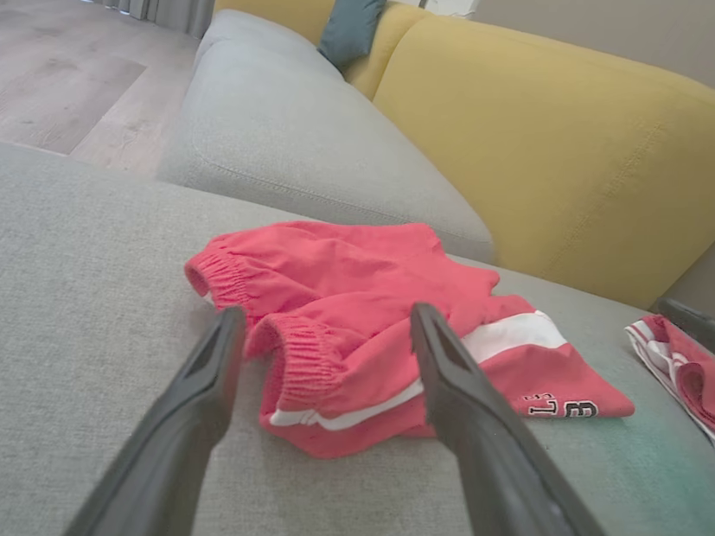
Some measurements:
Prompt: How far is the point at (x=309, y=304) away from the point at (x=585, y=267)? Report lengths in meters. No need to be exact. Reply in plain English.
Response: Somewhere around 0.65 metres.

Prompt: distance from camera to the point at (x=309, y=304)? Report lengths in meters. No need to be exact. Reply in plain English.
Response: The depth is 0.22 metres.

Prompt: Is the point at (x=585, y=267) in excess of 0.47 metres from the lens? Reply YES or NO.
Response: YES

